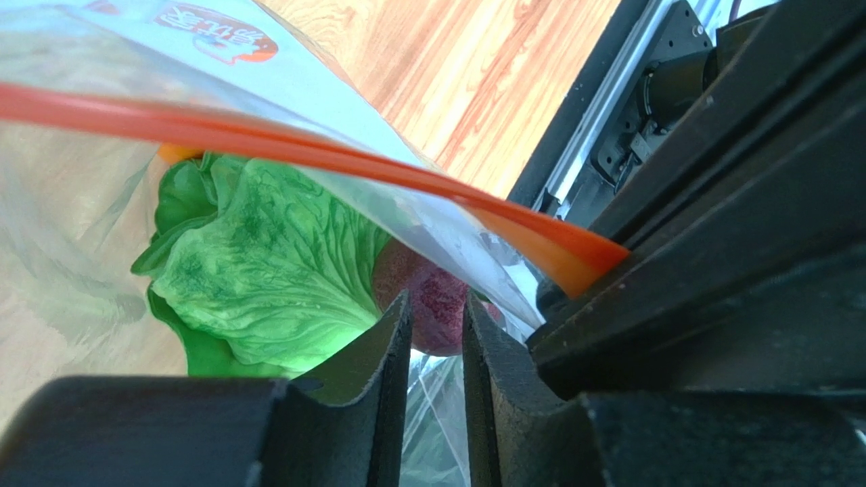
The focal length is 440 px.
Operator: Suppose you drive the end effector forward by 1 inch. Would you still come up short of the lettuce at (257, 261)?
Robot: Yes.
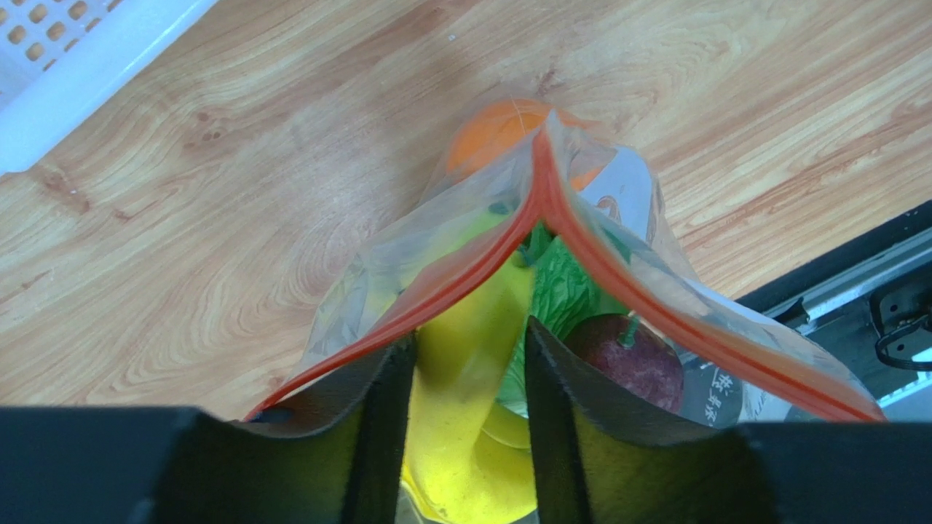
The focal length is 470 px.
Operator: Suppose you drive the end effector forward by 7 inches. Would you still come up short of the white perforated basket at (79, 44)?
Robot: No.
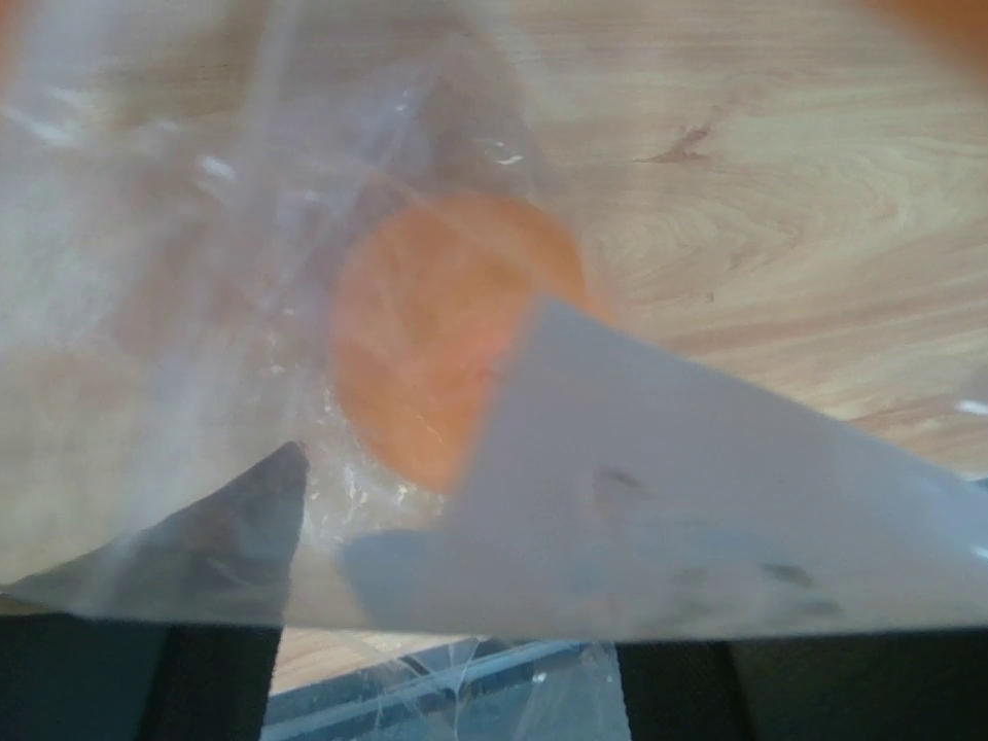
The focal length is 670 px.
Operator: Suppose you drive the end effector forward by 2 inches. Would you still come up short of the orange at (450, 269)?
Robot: Yes.
